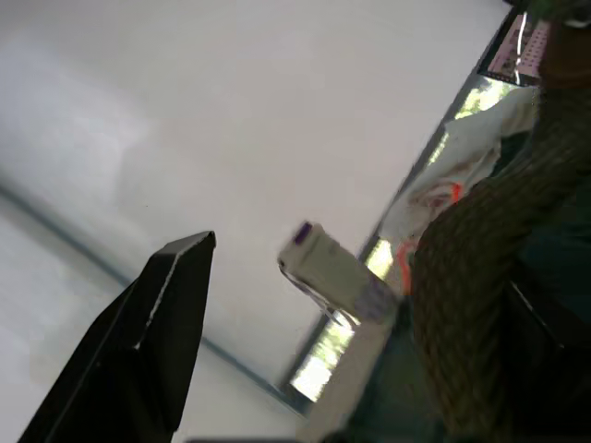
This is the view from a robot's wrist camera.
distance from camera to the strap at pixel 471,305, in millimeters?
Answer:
73
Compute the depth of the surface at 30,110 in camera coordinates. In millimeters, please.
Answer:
844
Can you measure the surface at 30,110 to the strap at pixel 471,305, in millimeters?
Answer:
1049
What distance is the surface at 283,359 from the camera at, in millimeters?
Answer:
748
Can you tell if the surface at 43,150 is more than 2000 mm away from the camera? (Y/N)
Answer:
N
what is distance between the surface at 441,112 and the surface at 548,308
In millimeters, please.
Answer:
1052
